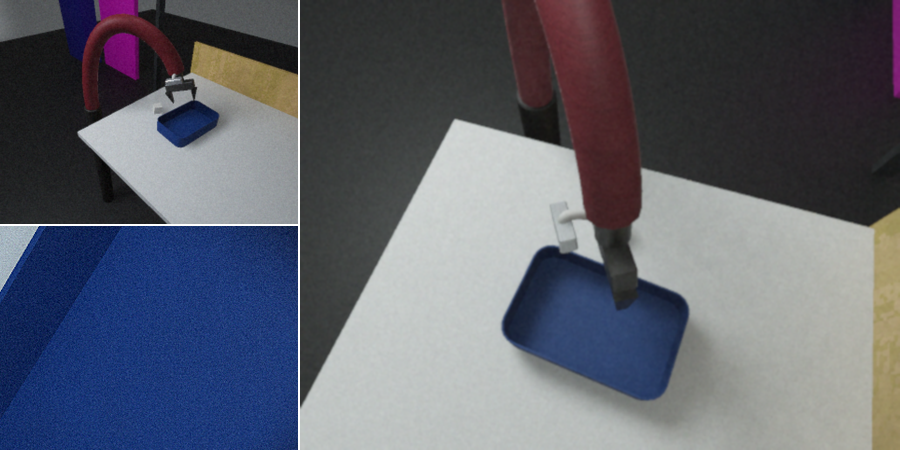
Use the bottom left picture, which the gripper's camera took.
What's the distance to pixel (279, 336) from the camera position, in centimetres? 23.6 centimetres
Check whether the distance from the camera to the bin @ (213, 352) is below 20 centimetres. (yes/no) no
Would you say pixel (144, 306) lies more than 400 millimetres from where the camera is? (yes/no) no
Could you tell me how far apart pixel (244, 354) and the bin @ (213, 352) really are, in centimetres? 1.7 centimetres
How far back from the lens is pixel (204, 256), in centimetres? 25.2 centimetres
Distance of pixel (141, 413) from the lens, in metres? 0.265 metres
